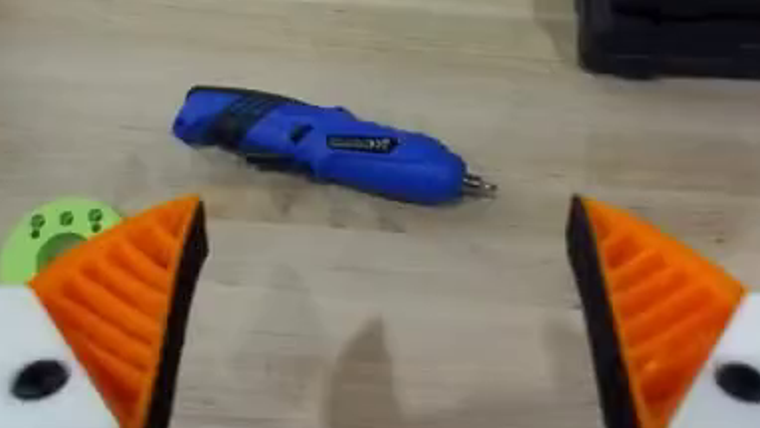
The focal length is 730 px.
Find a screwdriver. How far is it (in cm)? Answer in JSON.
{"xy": [325, 148], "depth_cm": 48.7}
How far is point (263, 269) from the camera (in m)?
0.501
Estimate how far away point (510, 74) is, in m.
0.556
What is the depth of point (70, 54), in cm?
55.4
